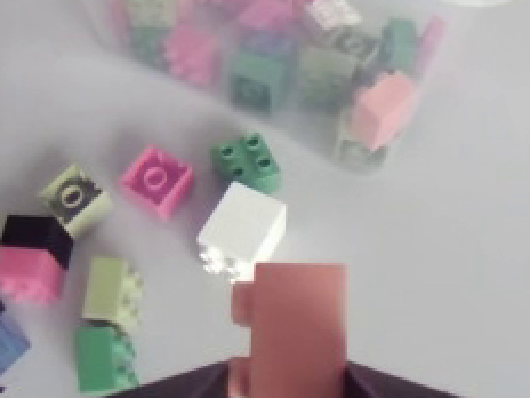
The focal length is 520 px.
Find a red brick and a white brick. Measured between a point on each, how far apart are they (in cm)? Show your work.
Red brick: at (302, 321), depth ≈ 10.3 cm
White brick: at (243, 225), depth ≈ 26.3 cm
Offset in the image plane ≈ 3.5 cm
Depth offset = 26.3 − 10.3 = 16.0 cm
Straight-line distance = √(offset in the image plane² + depth offset²) = √(3.5² + 16.0²) = 16.4 cm
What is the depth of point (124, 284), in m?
0.248
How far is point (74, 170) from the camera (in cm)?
28.7
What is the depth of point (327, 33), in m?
0.218
